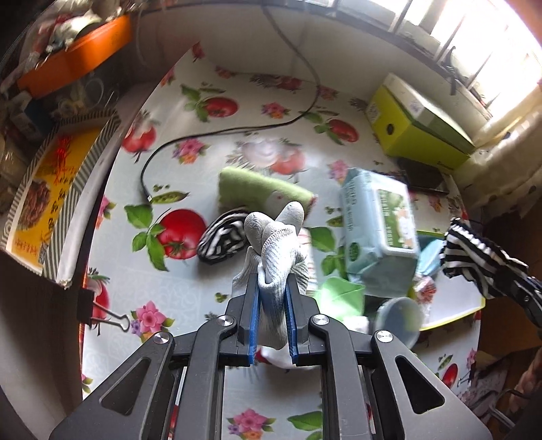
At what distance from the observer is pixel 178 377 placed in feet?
0.20

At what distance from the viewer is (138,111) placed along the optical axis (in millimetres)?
325

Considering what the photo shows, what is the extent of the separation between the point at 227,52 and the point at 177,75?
0.14 metres

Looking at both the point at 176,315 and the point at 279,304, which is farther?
the point at 176,315

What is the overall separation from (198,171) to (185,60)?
25.7 centimetres

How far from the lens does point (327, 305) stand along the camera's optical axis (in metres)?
0.21

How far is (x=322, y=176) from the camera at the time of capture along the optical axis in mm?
311

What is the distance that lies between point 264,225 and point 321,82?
46.2 centimetres

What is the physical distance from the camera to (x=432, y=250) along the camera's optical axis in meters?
0.26

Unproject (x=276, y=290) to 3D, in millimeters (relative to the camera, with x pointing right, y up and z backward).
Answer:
(4, -32, -102)

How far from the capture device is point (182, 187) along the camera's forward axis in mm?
266

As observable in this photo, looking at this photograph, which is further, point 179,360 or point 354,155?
point 354,155

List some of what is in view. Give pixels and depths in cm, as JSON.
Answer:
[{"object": "bench", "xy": [190, 281], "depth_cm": 22.5}, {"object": "green towel roll", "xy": [261, 190], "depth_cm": 22.6}, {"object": "wipes pack", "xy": [378, 230], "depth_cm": 21.7}, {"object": "striped sock", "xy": [222, 242], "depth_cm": 22.5}, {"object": "grey-white sock", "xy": [277, 244], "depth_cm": 11.3}]

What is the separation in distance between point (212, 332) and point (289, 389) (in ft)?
0.66

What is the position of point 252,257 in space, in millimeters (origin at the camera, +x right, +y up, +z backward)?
(-10, -19, -130)

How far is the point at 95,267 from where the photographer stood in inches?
8.00

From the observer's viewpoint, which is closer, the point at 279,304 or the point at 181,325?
the point at 279,304

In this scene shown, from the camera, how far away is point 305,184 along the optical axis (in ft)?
0.98
